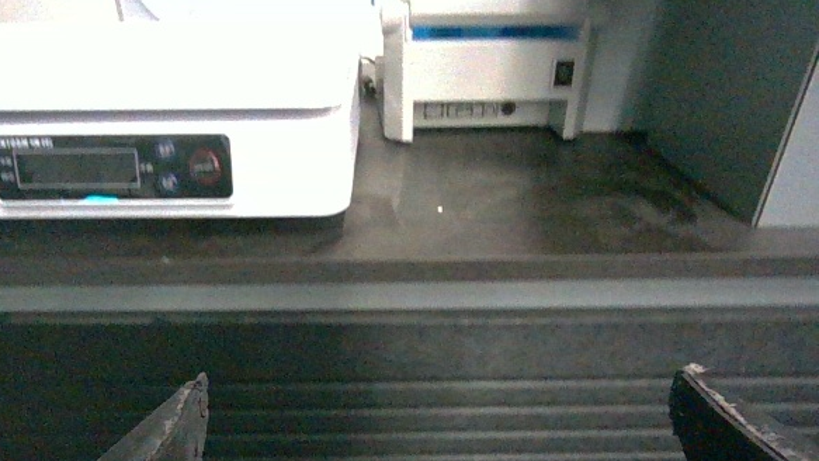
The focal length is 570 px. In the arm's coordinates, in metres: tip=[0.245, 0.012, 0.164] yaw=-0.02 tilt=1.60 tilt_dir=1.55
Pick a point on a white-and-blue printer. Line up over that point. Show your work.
White-and-blue printer: pixel (489, 24)
Spot straight below the gripper: below the image
Error right in the image ≈ 0.073 m
Error up in the image ≈ 0.409 m
Image right, in the arm's axes = (cos(yaw), sin(yaw)) = (cos(-0.02), sin(-0.02)) = (1.000, -0.020)
Image up, in the arm's axes = (-sin(yaw), cos(yaw)) = (0.020, 1.000)
Move = error right × image right + error up × image up = 0.073 × (1.000, -0.020) + 0.409 × (0.020, 1.000) = (0.081, 0.408) m
Target = tip + move = (0.245, 0.012) + (0.081, 0.408) = (0.326, 0.420) m
Distance to move = √(0.081² + 0.408²) = 0.416 m
Lined up before the move (within 0.02 m)? 0.416 ≥ 0.02, so no
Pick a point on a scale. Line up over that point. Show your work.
Scale: pixel (132, 115)
Spot straight below the gripper: below the image
Error right in the image ≈ -0.143 m
Error up in the image ≈ 0.224 m
Image right, in the arm's axes = (cos(yaw), sin(yaw)) = (cos(-0.02), sin(-0.02)) = (1.000, -0.020)
Image up, in the arm's axes = (-sin(yaw), cos(yaw)) = (0.020, 1.000)
Move = error right × image right + error up × image up = -0.143 × (1.000, -0.020) + 0.224 × (0.020, 1.000) = (-0.139, 0.227) m
Target = tip + move = (0.245, 0.012) + (-0.139, 0.227) = (0.106, 0.239) m
Distance to move = √((-0.139)² + 0.227²) = 0.266 m
Lined up before the move (within 0.02 m)? 0.266 ≥ 0.02, so no
